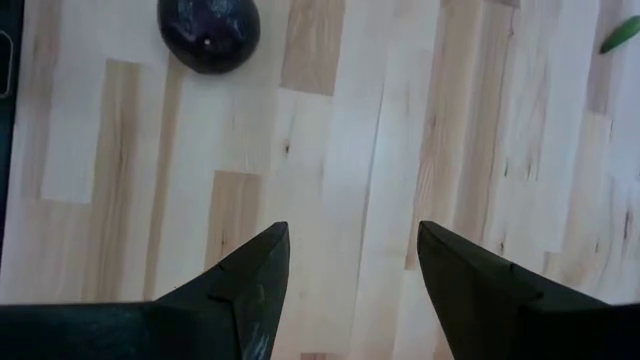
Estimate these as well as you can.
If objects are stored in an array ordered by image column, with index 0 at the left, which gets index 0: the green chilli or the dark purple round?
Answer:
The dark purple round
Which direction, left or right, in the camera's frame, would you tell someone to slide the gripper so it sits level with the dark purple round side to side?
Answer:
Left
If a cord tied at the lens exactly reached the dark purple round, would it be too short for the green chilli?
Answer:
Yes
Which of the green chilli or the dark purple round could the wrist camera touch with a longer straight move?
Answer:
The green chilli
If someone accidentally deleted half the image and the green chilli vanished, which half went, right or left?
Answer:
Right
